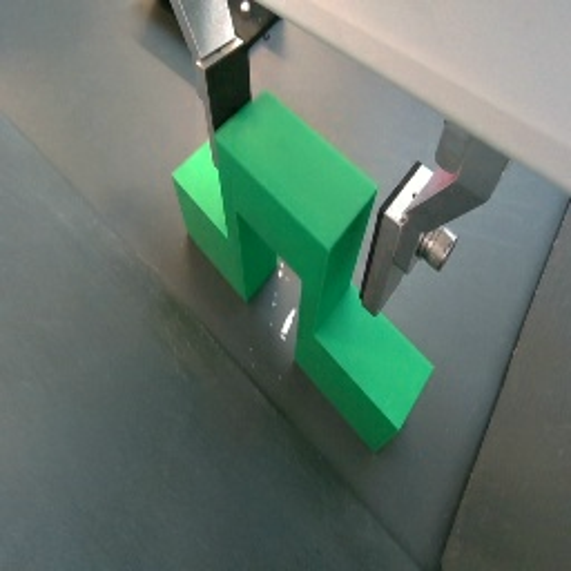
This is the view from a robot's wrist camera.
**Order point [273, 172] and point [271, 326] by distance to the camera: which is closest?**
point [273, 172]

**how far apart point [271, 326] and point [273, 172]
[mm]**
100 mm

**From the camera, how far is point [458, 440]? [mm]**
194 mm

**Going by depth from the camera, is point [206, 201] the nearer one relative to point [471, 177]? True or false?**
false

